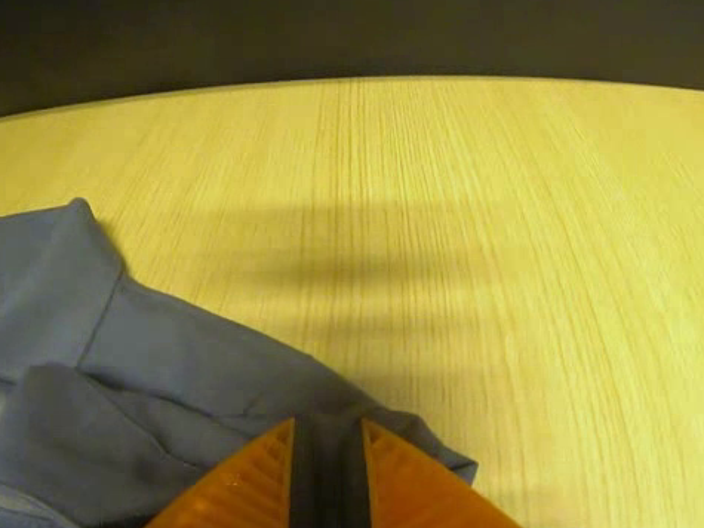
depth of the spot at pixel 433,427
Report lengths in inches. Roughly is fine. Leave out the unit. 6
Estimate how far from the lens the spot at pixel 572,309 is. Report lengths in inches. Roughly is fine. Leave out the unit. 8
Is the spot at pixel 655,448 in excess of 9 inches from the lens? no
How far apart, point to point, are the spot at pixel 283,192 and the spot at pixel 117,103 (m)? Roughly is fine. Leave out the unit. 0.19
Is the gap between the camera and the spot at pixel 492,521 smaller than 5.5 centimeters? no
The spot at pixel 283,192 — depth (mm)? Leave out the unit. 250
